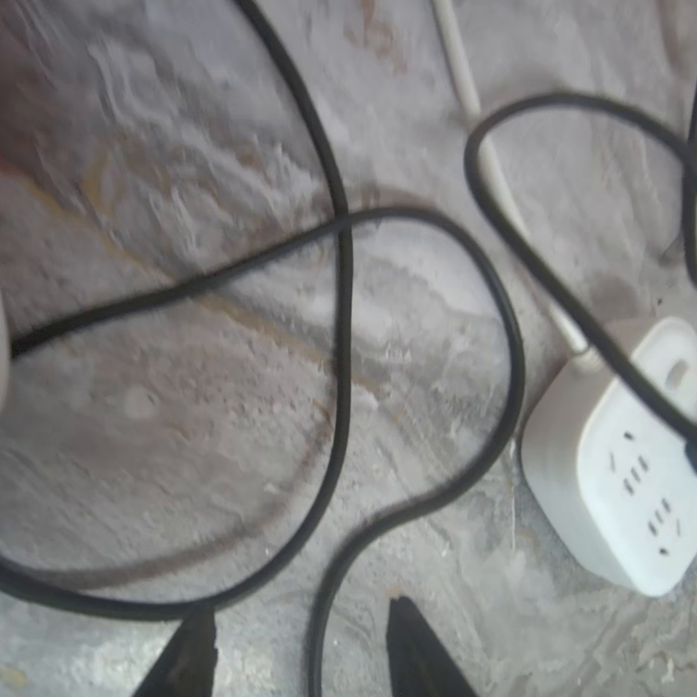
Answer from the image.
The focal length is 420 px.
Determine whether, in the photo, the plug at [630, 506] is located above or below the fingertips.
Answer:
The plug at [630, 506] appears above the fingertips in the photo.
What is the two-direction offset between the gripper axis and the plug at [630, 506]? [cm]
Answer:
The sideways and vertical offset from the gripper's axis to the plug at [630, 506] is 13cm right and 3cm down.
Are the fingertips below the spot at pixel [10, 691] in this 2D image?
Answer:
No.
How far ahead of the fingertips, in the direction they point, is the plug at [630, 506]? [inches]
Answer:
Roughly 3in ahead of the tips.
